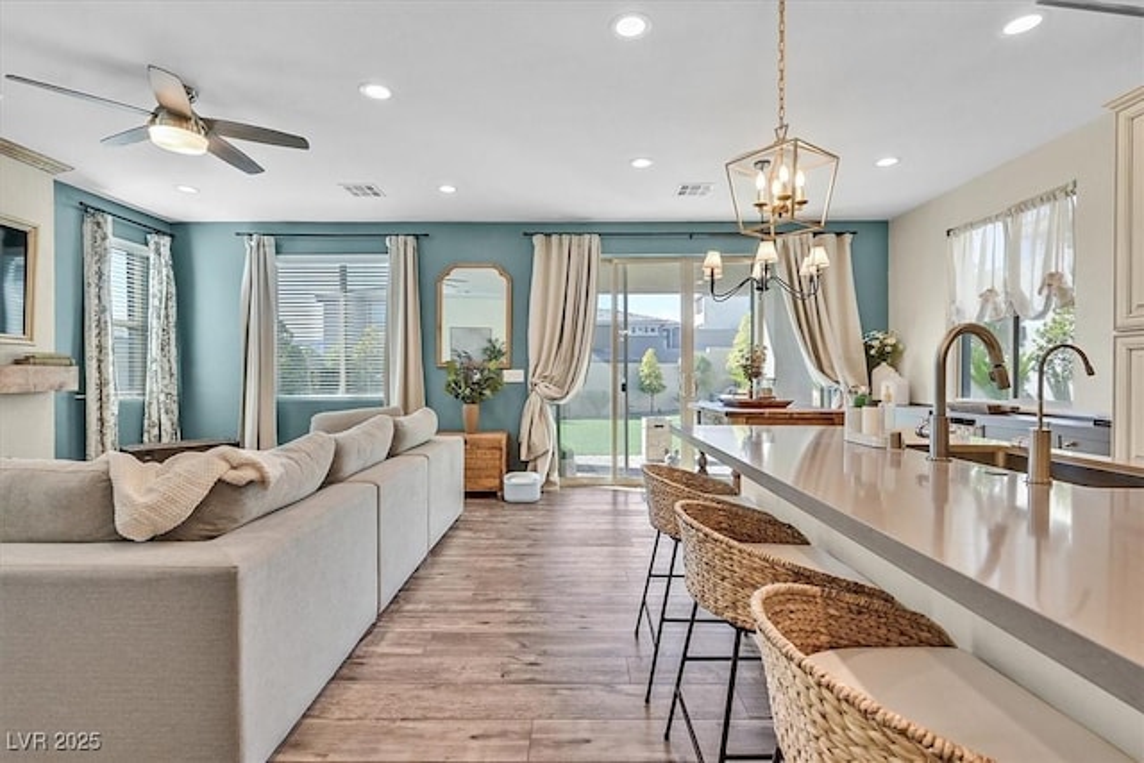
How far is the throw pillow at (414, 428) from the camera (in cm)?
362.7
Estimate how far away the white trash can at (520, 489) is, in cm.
510.9
